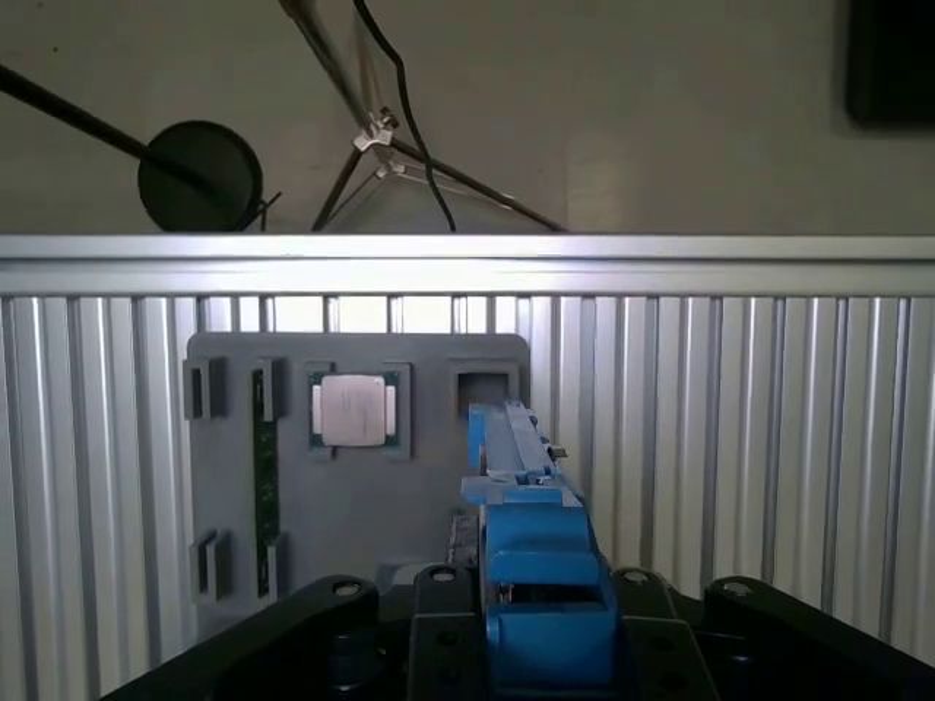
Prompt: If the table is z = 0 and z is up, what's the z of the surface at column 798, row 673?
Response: 26.2 cm

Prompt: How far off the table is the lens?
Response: 35.7 cm

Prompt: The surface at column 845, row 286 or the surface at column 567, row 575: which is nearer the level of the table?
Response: the surface at column 845, row 286

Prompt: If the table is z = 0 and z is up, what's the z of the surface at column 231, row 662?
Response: 27.3 cm

